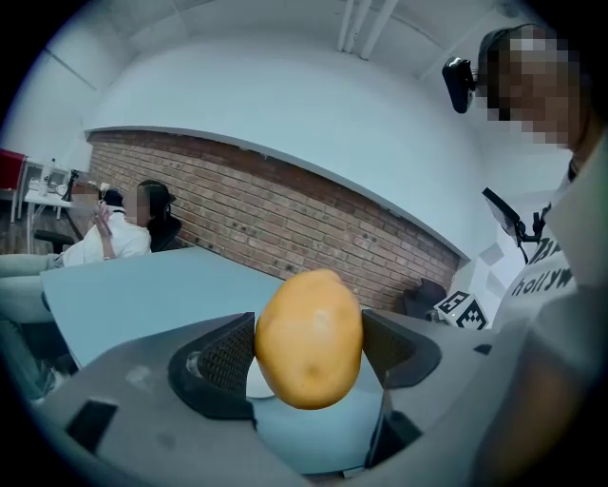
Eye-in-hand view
distance from camera to the potato @ <310, 339>?
6 cm
Quick one: depth of pixel <275, 329>?
6 cm
Which is further into the scene, pixel <338, 336> or pixel <219, 192>?
pixel <219, 192>
Tell me the distance between the camera and pixel <270, 165>.
82 cm
Give me the range from the camera to pixel <440, 258>.
99 cm
Less than 30 cm between the lens and pixel <253, 180>? Write 1 for yes and 0 for no.
0
